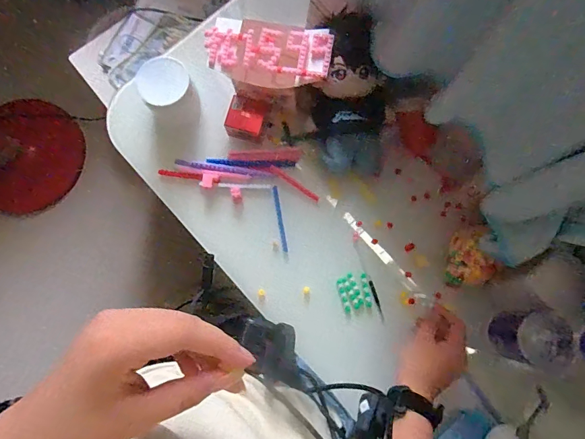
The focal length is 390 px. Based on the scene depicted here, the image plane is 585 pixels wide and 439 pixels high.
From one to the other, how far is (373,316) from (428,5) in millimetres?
414

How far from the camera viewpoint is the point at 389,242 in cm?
58.6

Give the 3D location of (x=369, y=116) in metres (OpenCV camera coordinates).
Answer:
(0.111, -0.147, 0.560)

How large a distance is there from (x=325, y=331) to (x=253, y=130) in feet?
1.048

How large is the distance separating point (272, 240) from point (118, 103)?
0.321 meters

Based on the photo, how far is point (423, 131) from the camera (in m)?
0.545

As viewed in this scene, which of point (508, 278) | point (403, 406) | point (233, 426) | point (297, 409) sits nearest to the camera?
point (233, 426)

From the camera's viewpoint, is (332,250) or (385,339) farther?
(332,250)

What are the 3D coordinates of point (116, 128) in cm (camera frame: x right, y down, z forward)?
(-27.6, -14.2, 61.1)

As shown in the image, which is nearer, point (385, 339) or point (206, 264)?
point (385, 339)

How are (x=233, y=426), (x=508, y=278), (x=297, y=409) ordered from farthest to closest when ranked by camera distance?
(x=508, y=278), (x=297, y=409), (x=233, y=426)

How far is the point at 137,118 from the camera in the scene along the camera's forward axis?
58.7 centimetres

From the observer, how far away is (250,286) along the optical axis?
57.9cm

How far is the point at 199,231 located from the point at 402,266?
0.308 metres

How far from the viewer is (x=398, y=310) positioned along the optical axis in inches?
22.02

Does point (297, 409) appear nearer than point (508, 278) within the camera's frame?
Yes

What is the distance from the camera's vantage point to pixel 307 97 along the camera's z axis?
56.7 centimetres

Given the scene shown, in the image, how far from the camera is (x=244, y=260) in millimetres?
588

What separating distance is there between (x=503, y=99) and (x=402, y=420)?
39.6 cm

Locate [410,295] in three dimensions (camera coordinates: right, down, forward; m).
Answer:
(0.169, 0.110, 0.561)

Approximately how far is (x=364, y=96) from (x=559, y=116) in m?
0.233

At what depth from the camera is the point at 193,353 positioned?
218 millimetres

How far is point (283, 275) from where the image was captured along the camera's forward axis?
58.3 centimetres
